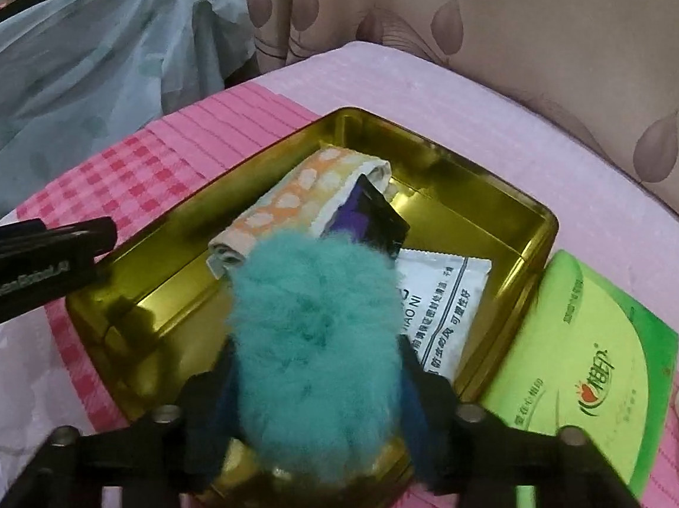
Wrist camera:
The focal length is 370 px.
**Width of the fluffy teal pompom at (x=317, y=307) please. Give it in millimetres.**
49 mm

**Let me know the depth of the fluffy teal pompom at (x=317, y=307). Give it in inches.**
4.4 in

